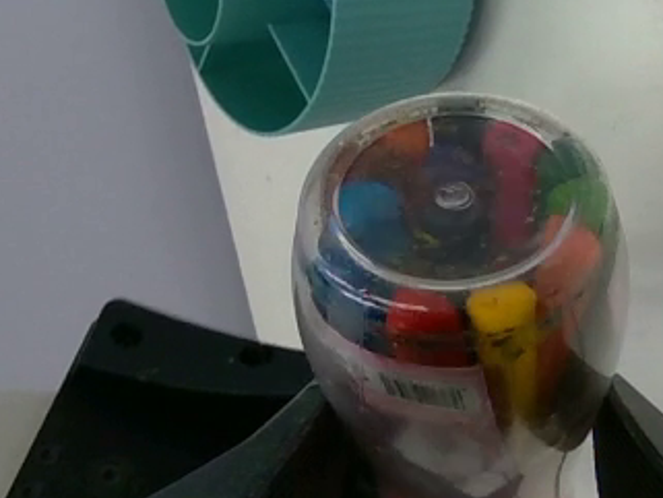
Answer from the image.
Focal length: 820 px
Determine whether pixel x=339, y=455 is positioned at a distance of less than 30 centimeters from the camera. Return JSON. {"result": true}
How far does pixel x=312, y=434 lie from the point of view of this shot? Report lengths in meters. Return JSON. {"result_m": 0.116}
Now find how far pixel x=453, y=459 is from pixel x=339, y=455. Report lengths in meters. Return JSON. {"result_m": 0.023}
